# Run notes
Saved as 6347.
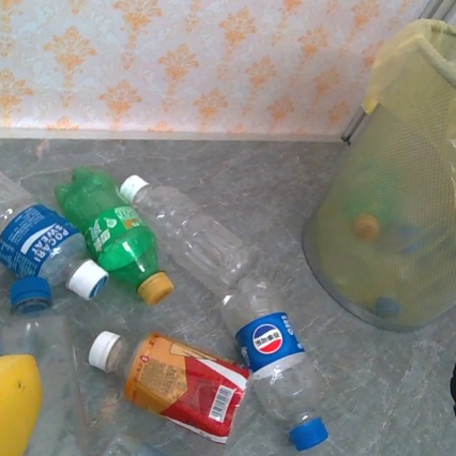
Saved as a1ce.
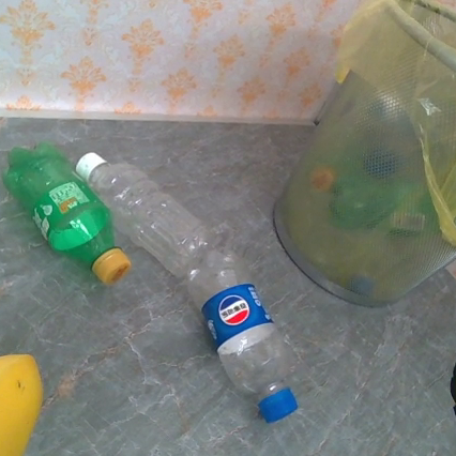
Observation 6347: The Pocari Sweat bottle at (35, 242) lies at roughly 35 centimetres from the camera.
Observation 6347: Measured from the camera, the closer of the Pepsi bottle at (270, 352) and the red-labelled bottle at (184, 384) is the red-labelled bottle.
